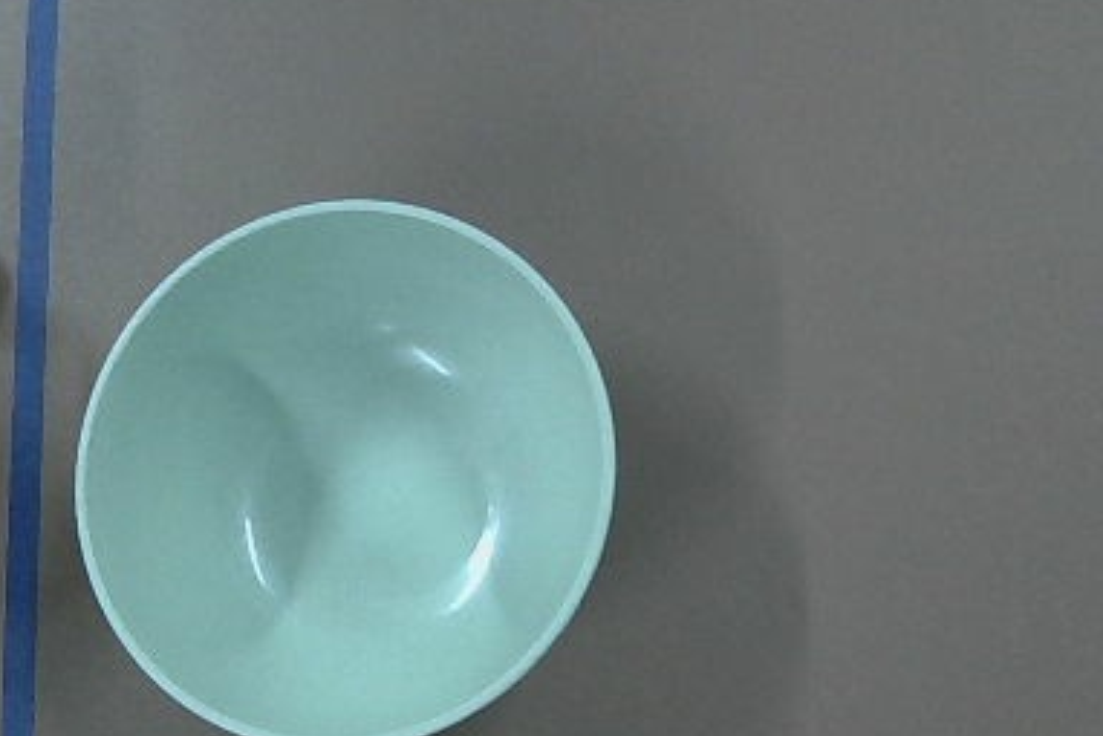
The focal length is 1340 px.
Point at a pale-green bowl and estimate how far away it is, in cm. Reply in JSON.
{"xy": [347, 454], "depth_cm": 37.6}
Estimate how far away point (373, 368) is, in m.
0.37
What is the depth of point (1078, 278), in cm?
35.4
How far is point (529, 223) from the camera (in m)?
0.38
